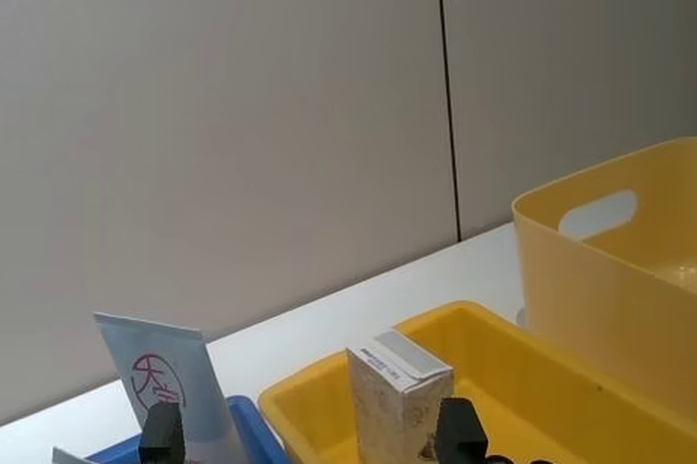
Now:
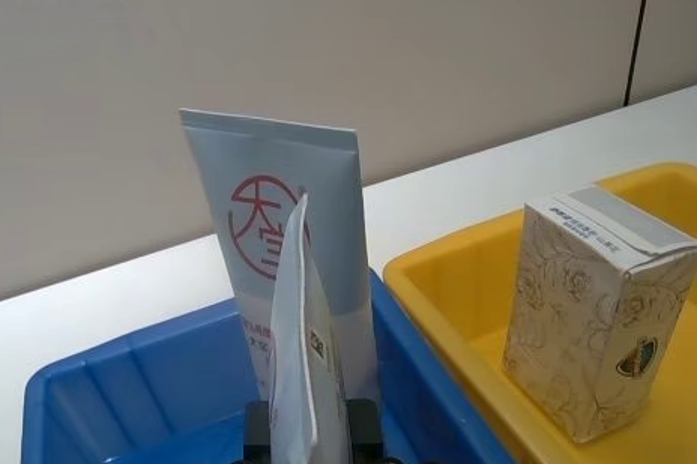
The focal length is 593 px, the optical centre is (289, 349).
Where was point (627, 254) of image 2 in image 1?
[403, 380]
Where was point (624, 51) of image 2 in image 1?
[447, 205]
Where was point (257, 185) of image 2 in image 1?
[148, 360]
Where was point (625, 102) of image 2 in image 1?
[458, 238]
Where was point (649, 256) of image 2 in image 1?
[416, 380]
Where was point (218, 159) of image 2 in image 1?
[122, 344]
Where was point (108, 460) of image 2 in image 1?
out of view
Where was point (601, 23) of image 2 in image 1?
[425, 188]
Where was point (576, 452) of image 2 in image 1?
out of view
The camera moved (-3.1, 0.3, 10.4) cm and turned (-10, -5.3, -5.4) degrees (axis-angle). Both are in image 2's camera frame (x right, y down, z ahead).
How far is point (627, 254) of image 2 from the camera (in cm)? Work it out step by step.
In image 1: (403, 380)
Lens distortion: small
Corrected for the turn = (403, 380) rotated by (10, 5.3, 5.4) degrees = (463, 289)
Disparity in x = 463 - 627 = -164 px
Pixels from centre = 463 - 289 = 174 px
Depth = (focal length * move right - pixels from centre * move ahead) / disparity = (593 * (-3.1) - 174 * 10.4) / (-164) = (-1838.3 - 1809.6) / (-164) = -3647.9 / (-164) = 22.2 cm
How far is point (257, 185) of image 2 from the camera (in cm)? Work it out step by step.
In image 1: (148, 360)
Lens distortion: small
Corrected for the turn = (148, 360) rotated by (10, 5.3, 5.4) degrees = (208, 246)
Disparity in y = 246 - 185 = 61 px
Pixels from centre = 246 - 349 = -103 px
Depth = (focal length * move down - pixels from centre * move ahead) / disparity = (593 * 0.3 - (-103) * 10.4) / 61 = (177.9 - (-1071.2)) / 61 = 1249.1 / 61 = 20.5 cm
